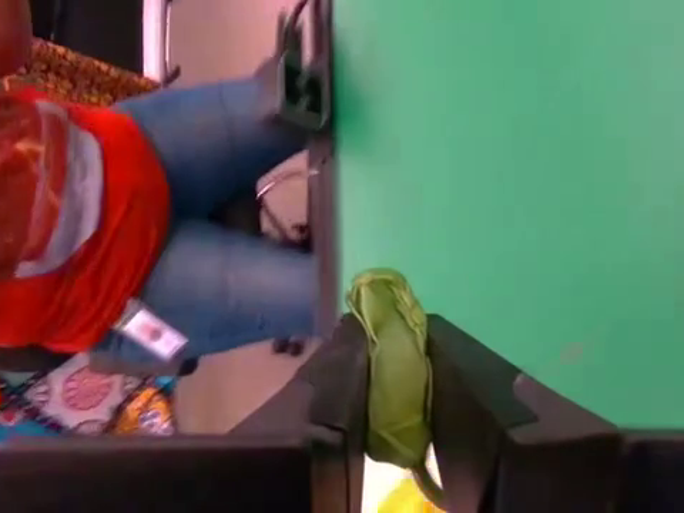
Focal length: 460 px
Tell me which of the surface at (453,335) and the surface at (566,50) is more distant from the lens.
surface at (566,50)
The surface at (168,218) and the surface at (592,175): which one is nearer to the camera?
surface at (592,175)
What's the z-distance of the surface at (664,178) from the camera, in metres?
0.228
